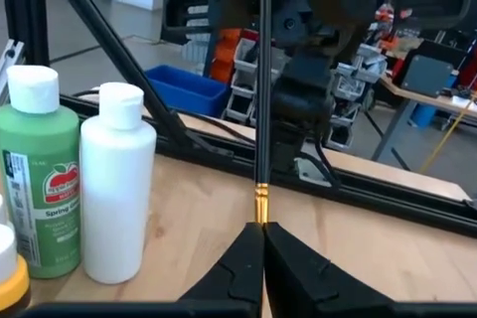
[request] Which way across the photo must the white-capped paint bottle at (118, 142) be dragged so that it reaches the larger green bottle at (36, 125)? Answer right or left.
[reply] left
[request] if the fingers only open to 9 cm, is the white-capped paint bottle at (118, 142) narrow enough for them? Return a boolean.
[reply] true
